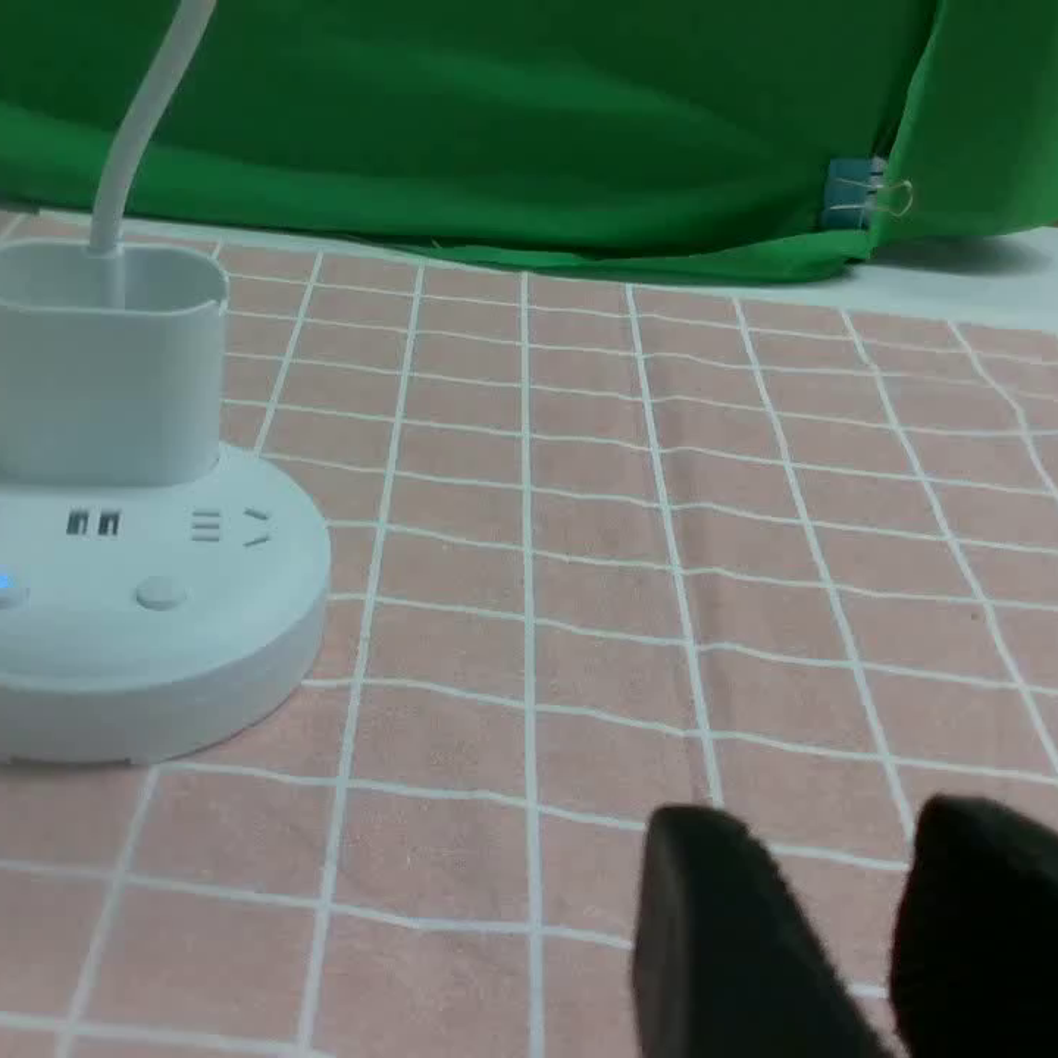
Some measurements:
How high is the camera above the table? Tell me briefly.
The camera is at 24.7 cm.
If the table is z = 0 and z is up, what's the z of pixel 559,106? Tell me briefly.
Its height is 6.8 cm.
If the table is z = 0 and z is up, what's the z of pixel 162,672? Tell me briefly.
It's 2.6 cm up.
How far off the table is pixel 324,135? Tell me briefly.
Its height is 4.4 cm.
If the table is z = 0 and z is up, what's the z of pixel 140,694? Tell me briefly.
Its height is 2.4 cm.
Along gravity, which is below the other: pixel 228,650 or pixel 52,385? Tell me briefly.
It's pixel 228,650.
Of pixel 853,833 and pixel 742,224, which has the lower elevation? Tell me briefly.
Pixel 853,833 is lower.
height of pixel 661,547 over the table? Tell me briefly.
It's 0.0 cm up.
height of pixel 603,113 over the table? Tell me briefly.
It's 6.6 cm up.
